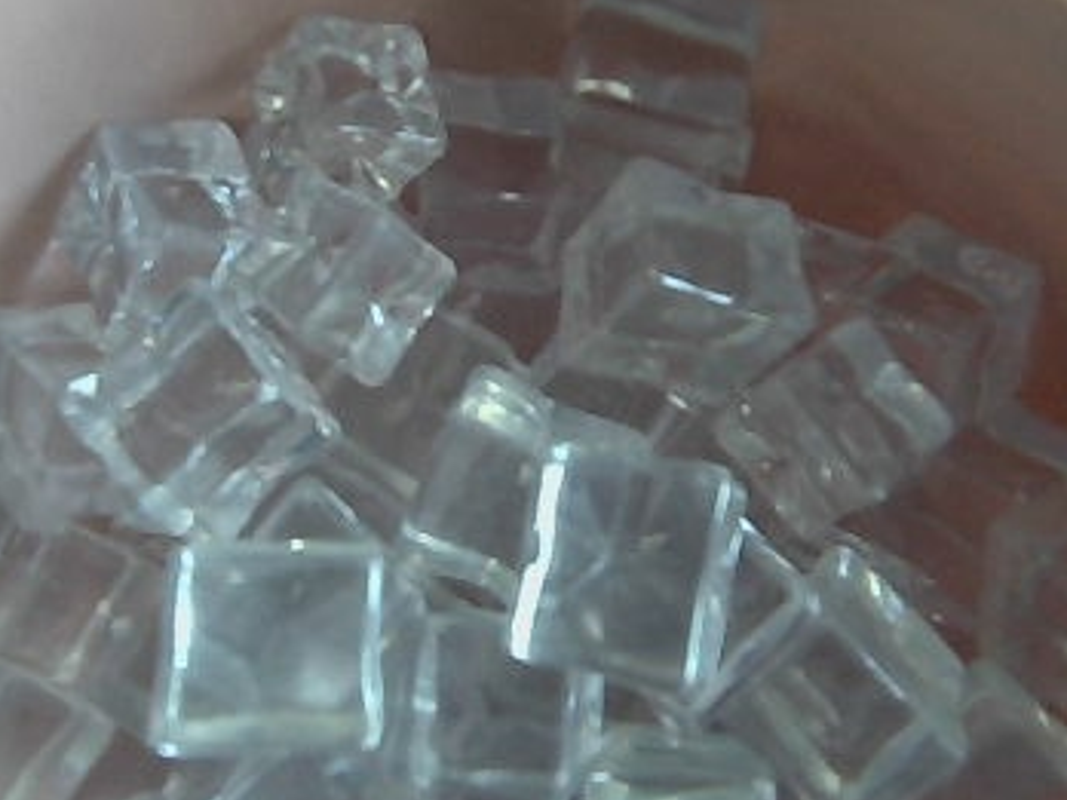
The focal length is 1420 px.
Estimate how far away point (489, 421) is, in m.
0.179
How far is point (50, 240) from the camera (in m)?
0.191
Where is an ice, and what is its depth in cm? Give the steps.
Position in the image: (274, 623)
Edge pixels: (164, 649), (381, 649)
Size in the image = 381 - 164 = 217 px
True size ≈ 2.5 cm
Distance = focal length * true size / size in the image = 1420 * 2.5 / 217 = 16.4 cm
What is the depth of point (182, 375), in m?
0.181
